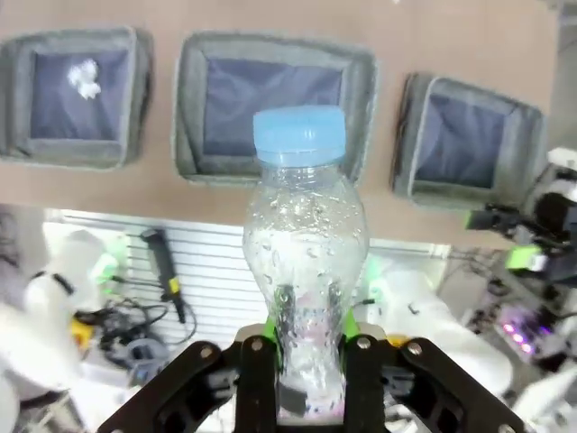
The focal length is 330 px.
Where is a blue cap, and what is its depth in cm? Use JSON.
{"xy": [299, 135], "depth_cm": 9.4}
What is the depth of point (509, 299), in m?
1.947
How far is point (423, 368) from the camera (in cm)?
9.2
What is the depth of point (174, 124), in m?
0.417
